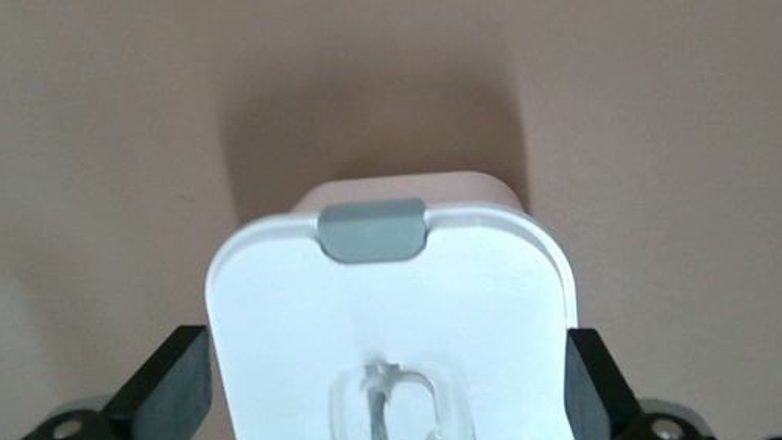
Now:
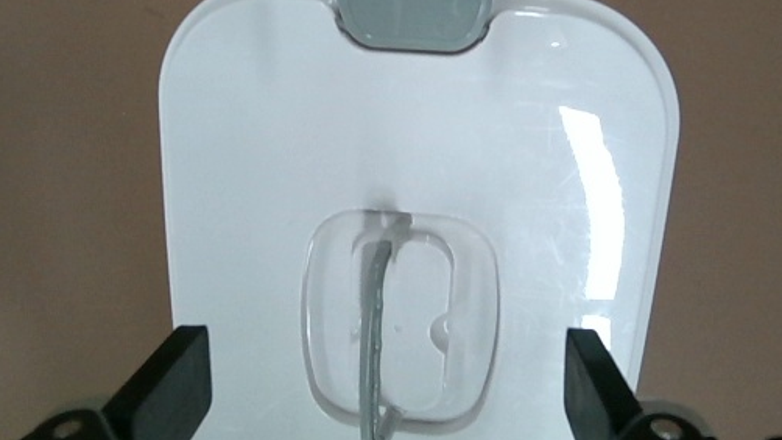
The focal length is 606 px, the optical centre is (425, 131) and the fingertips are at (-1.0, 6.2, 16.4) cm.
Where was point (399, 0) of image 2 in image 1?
[362, 232]
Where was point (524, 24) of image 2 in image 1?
[450, 234]
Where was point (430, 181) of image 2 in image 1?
[406, 341]
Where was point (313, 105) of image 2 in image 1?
[316, 303]
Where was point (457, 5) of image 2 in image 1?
[402, 230]
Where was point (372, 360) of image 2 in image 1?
out of view
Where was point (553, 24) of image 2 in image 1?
[470, 232]
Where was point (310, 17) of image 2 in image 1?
[304, 249]
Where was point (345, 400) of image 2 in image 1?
out of view
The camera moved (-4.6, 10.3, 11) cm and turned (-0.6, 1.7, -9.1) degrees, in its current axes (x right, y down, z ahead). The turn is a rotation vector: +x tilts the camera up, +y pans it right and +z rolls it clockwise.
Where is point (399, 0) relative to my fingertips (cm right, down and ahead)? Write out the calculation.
In image 1: (362, 232)
Lens distortion: small
Without the rotation = (362, 232) rotated by (0.6, -1.7, 9.1) degrees = (329, 213)
Disparity in y = 213 - 0 = 213 px
Pixels from centre = 213 - 131 = 82 px
Depth = (focal length × move down - pixels from centre × move ahead) / disparity = (606 × 10.3 - 82 × 11) / 213 = (6241.8 - 902) / 213 = 5339.8 / 213 = 25.1 cm
Right of the camera = (x - centre x) × depth / focal length = (399 - 425) × 25.1 / 606 = -1.1 cm
Down from the camera = (y - centre y) × depth / focal length = (0 - 131) × 25.1 / 606 = -5.4 cm
From the fingertips = (right, down, depth) - fingertips = (-1.1, -5.4, 25.1) - (-1.0, 6.2, 16.4) = (-0.1, -11.6, 8.7) cm
Between the fingers? no
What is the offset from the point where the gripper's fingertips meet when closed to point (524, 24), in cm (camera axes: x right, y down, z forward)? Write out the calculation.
In image 1: (450, 234)
Lens distortion: small
Without the rotation = (450, 234) rotated by (0.6, -1.7, 9.1) degrees = (416, 229)
Disparity in y = 229 - 24 = 205 px
Pixels from centre = 229 - 131 = 98 px
Depth = (focal length × move down - pixels from centre × move ahead) / disparity = (606 × 10.3 - 98 × 11) / 205 = (6241.8 - 1078) / 205 = 5163.8 / 205 = 25.2 cm
Right of the camera = (x - centre x) × depth / focal length = (524 - 425) × 25.2 / 606 = 4.1 cm
Down from the camera = (y - centre y) × depth / focal length = (24 - 131) × 25.2 / 606 = -4.4 cm
From the fingertips = (right, down, depth) - fingertips = (4.1, -4.4, 25.2) - (-1.0, 6.2, 16.4) = (5.1, -10.6, 8.8) cm
Between the fingers? no
